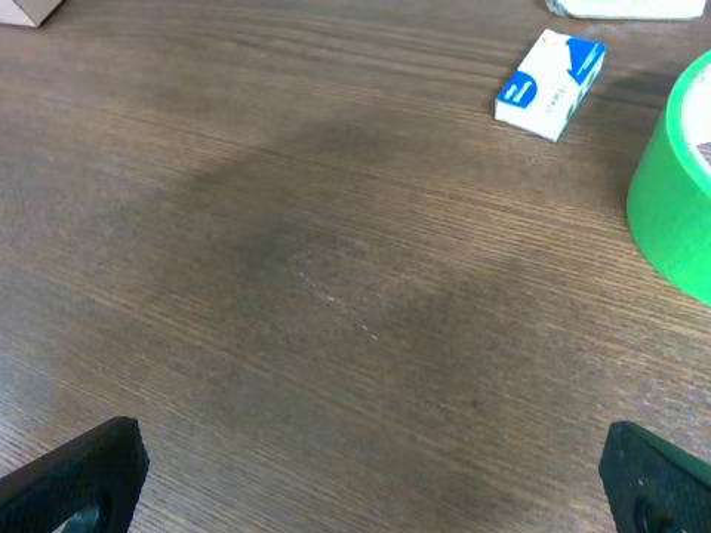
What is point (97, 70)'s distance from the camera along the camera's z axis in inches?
12.73

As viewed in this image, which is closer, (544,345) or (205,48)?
(544,345)

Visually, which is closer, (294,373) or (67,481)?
(67,481)

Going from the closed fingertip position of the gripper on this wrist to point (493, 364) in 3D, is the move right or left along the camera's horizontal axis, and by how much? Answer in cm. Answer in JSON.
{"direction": "right", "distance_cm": 4.9}

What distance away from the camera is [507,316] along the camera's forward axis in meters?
0.187

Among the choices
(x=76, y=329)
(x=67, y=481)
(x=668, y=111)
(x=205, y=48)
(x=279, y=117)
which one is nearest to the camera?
(x=67, y=481)

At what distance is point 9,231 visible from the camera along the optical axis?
0.269m

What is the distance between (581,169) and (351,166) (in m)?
0.107

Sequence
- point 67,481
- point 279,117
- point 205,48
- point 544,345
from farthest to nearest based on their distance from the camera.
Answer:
point 205,48 → point 279,117 → point 544,345 → point 67,481

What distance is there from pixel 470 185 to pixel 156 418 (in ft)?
0.551

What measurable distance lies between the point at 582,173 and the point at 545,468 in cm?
12.6

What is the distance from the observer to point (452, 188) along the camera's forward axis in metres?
0.220

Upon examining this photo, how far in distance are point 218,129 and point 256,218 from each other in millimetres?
70

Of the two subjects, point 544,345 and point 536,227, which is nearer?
point 544,345

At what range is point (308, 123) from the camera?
25.9 cm

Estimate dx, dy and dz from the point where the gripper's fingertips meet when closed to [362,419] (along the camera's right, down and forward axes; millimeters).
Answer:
(-1, 23, 86)

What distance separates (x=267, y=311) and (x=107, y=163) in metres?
0.146

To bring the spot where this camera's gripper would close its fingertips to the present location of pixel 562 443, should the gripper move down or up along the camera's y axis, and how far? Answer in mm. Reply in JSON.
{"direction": "down", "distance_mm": 26}

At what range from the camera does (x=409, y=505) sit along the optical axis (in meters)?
0.164

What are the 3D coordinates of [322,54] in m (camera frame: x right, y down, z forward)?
(-0.019, -0.125, 0.283)

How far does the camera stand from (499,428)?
169mm

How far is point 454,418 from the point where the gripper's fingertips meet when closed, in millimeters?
88

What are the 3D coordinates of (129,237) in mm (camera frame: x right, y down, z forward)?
(-114, -15, 248)

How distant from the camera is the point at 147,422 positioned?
0.200 meters

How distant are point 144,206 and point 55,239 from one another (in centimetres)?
5.1

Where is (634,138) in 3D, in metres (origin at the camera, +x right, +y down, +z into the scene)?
(0.127, -0.058, 0.211)

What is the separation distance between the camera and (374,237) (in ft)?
0.711
